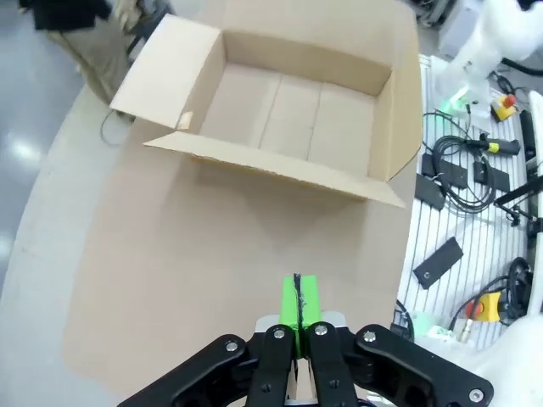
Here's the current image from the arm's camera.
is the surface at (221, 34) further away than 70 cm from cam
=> no
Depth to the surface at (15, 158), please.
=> 149 cm
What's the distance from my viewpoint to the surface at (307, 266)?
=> 53 cm
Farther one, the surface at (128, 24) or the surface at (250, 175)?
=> the surface at (128, 24)
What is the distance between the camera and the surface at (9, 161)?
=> 148 cm
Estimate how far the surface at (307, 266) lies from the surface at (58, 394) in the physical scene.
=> 164 cm
